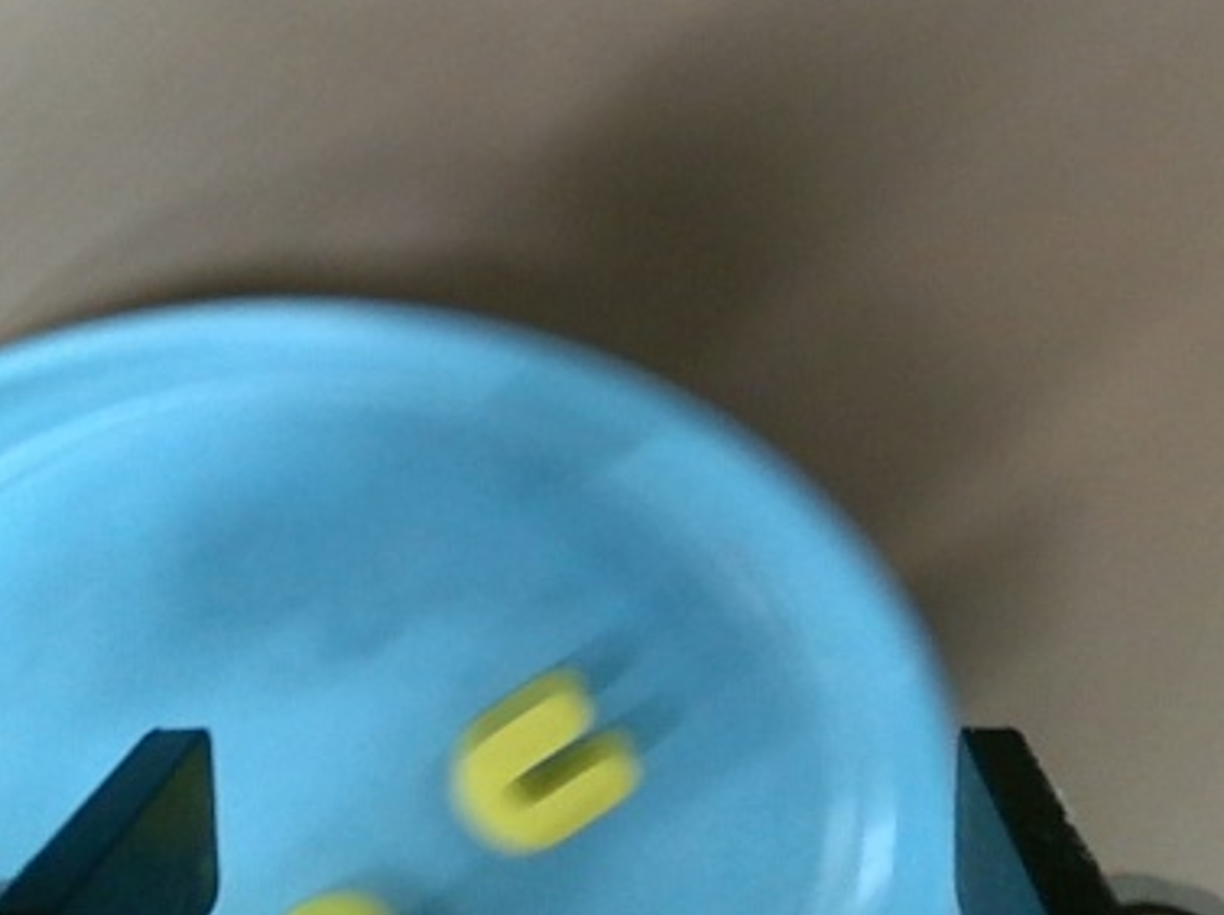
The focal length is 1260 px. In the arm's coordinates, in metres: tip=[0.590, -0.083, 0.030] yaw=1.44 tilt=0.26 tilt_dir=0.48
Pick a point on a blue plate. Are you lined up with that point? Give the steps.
Blue plate: pixel (11, 556)
Spot straight below the gripper: (573, 639)
Error right in the image ≈ -0.077 m
Error up in the image ≈ 0.021 m
Image right, in the arm's axes = (cos(yaw), sin(yaw)) = (cos(1.44), sin(1.44)) = (0.130, 0.991)
Image up, in the arm's axes = (-sin(yaw), cos(yaw)) = (-0.991, 0.130)
Move = error right · image right + error up · image up = -0.077 · (0.130, 0.991) + 0.021 · (-0.991, 0.130) = (-0.031, -0.074) m
New position = tip + move = (0.590, -0.083) + (-0.031, -0.074) = (0.559, -0.157) m
Length of the move = √((-0.031)² + (-0.074)²) = 0.080 m
Lined up (within 0.02 m)? 0.080 ≥ 0.02, so no
